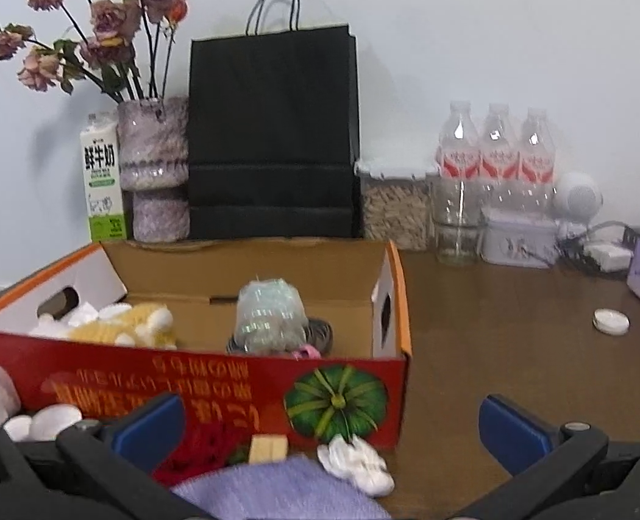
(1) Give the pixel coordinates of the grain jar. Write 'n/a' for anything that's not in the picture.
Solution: (394, 205)
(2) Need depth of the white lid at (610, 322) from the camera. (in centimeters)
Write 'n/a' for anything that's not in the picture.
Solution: Approx. 41 cm.
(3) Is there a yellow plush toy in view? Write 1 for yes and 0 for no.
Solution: 1
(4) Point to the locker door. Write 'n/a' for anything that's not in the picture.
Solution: n/a
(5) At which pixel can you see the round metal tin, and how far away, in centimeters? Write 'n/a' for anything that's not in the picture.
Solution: n/a
